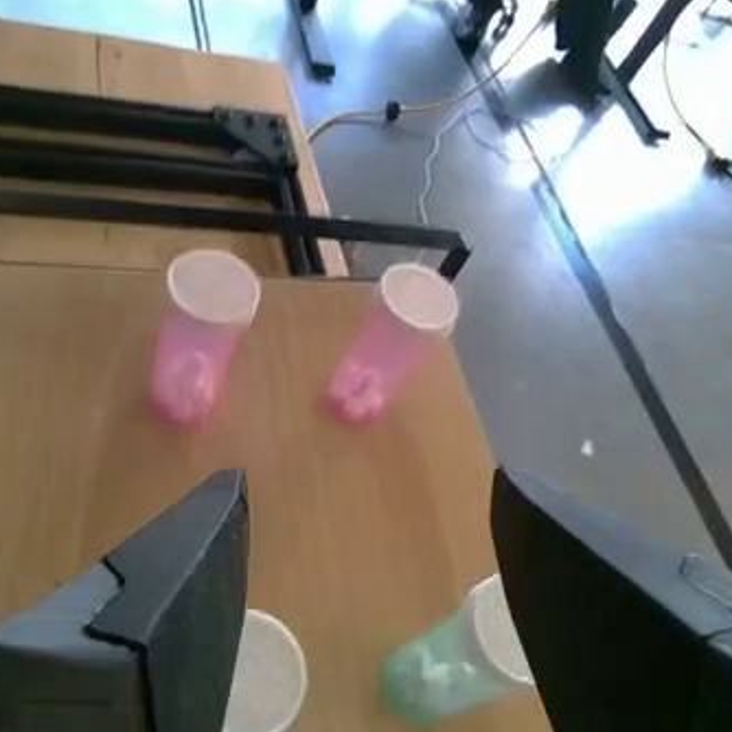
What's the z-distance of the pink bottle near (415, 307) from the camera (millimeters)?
About 216 millimeters.
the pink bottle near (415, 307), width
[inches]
About 0.9 inches, judging by the image.
